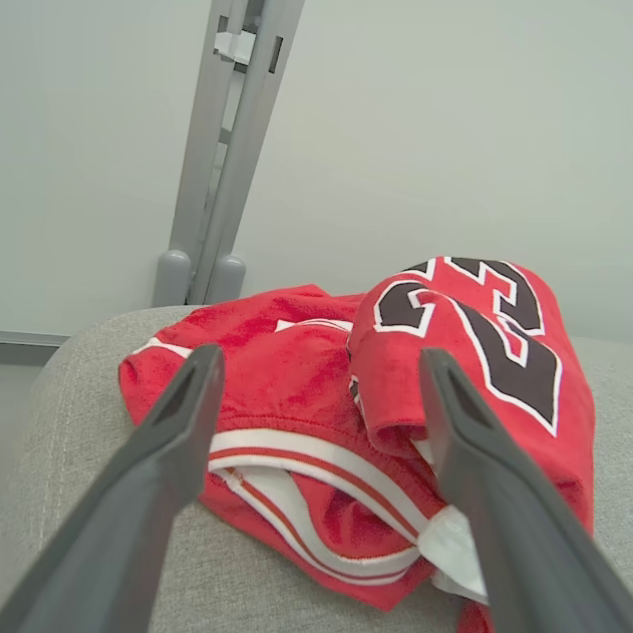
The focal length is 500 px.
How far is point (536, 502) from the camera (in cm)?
7.3
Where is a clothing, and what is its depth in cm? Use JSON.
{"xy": [323, 483], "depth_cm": 20.1}
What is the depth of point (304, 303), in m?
0.31
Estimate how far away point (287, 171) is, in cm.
62.5
